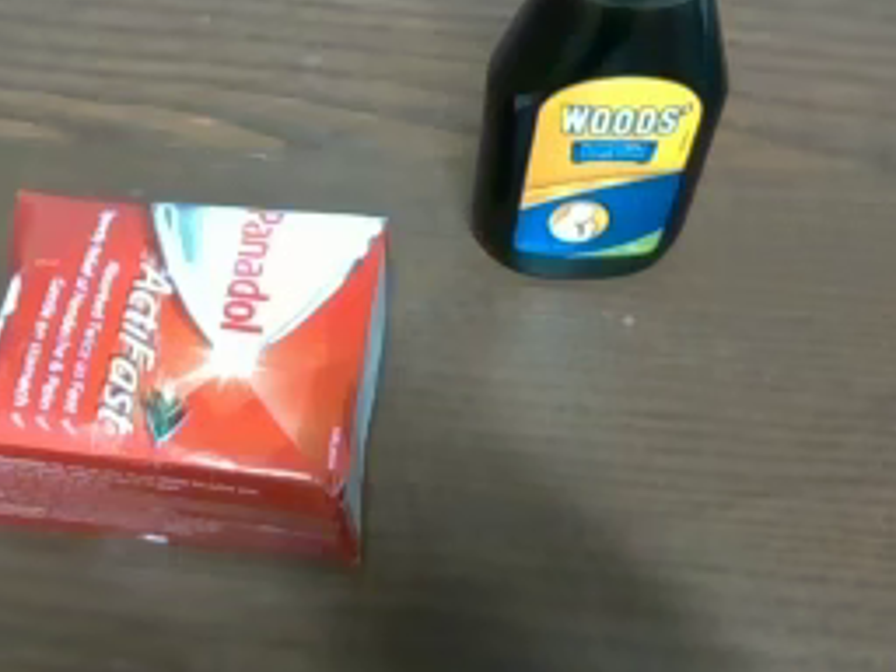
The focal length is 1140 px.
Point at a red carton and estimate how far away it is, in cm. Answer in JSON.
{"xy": [162, 414], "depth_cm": 21.9}
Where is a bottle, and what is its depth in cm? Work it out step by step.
Pixel: (607, 82)
Opposite edges: (524, 7), (727, 74)
Size in pixels = √((727 - 524)² + (74 - 7)²) = 214 px
Physical size ≈ 4.5 cm
Distance from the camera = focal length × physical size / size in pixels = 1140 × 4.5 / 214 = 24.0 cm
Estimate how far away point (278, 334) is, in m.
0.23
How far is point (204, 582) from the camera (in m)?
0.23
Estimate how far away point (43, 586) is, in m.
0.23
